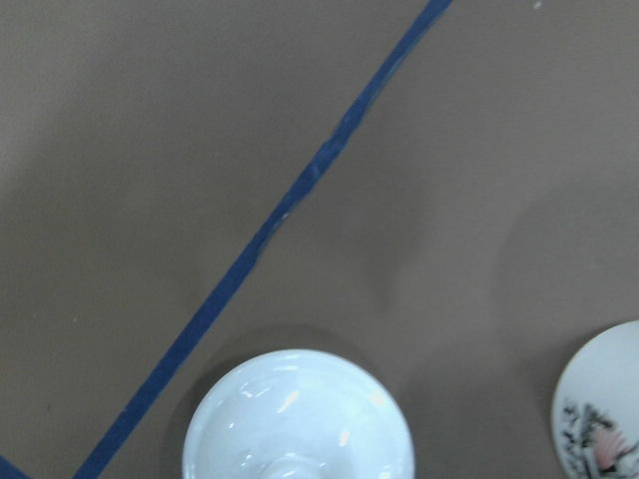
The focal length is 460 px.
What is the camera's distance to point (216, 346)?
0.226 m

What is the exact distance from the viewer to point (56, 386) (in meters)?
0.224

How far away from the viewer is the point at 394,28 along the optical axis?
0.236 metres

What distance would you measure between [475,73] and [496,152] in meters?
0.042

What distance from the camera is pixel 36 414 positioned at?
22.3 cm

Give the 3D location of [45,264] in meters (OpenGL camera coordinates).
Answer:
(-0.135, -0.012, -0.228)

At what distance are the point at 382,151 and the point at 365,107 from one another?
0.024 m

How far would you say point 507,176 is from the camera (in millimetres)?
233

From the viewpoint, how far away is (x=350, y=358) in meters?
0.227

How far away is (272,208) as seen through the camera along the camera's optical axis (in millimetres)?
231

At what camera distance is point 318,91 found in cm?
23.4

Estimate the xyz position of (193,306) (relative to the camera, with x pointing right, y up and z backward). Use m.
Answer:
(-0.062, -0.032, -0.227)

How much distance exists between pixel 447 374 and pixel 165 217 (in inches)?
6.29

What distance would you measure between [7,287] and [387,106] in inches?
8.24

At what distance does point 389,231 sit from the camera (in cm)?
23.1

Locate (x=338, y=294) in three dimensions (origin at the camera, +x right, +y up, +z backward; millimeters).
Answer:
(10, -26, -229)

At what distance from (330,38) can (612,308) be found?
0.643 ft

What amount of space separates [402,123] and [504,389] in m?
0.142
